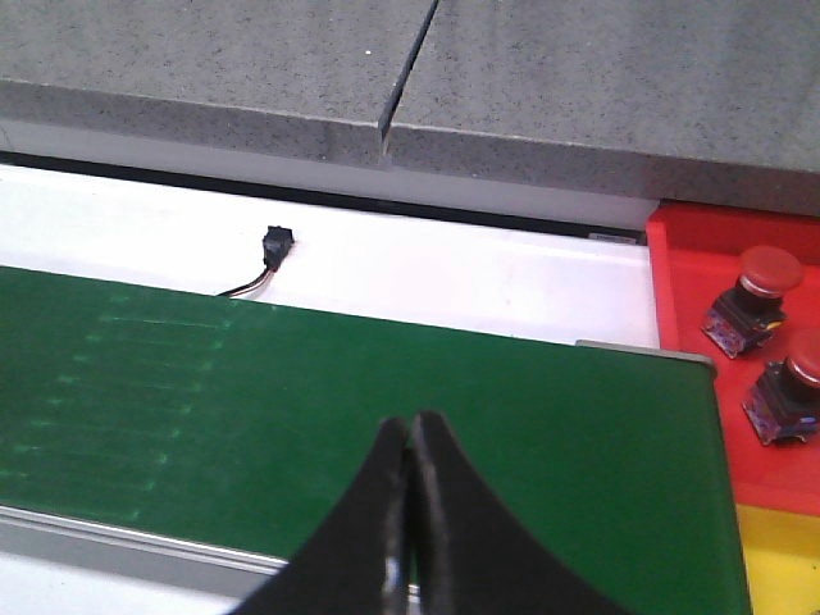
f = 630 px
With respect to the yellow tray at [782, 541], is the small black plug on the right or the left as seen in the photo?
Left
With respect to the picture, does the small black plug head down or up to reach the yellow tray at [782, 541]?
Down
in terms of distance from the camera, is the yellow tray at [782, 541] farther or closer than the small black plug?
Closer
